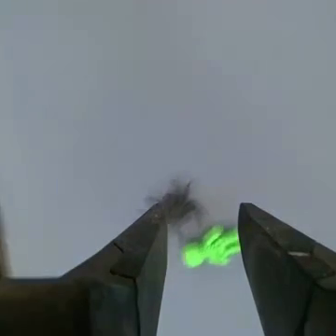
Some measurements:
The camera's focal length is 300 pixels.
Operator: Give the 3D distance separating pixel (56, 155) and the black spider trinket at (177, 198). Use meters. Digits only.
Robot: 0.07
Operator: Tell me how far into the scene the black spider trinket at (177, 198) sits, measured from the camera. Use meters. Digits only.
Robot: 0.17
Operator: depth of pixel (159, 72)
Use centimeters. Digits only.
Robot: 16
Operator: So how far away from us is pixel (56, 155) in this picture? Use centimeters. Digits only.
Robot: 16
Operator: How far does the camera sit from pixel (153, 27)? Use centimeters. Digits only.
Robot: 15
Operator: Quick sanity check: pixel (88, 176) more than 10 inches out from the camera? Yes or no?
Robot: No
